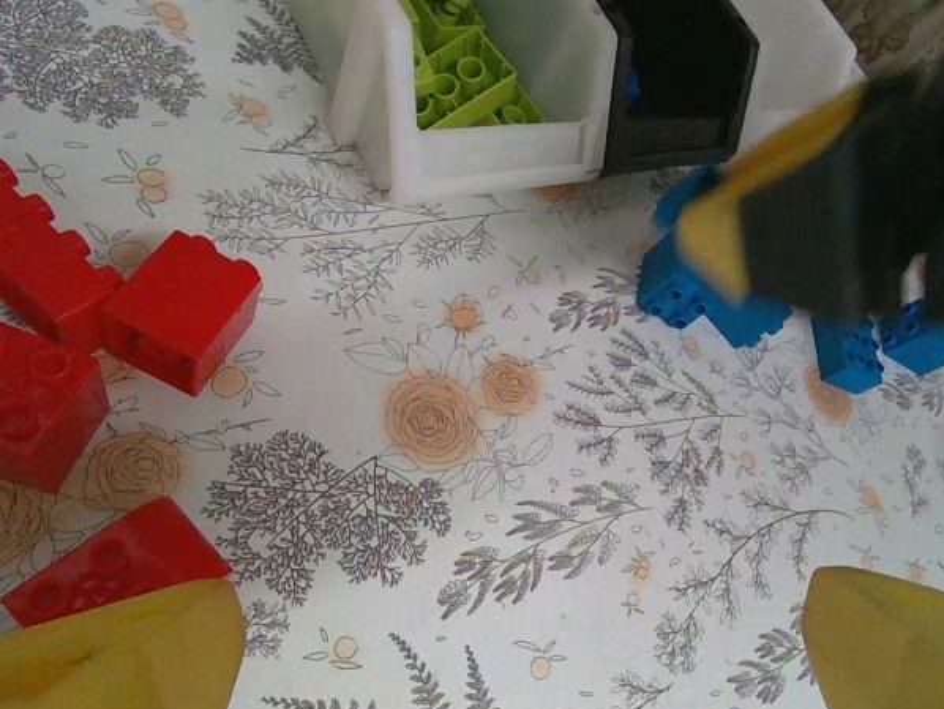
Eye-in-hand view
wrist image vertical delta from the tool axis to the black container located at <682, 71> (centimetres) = up: 7.9
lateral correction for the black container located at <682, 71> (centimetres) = right: 10.7
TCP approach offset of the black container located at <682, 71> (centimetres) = 36.8
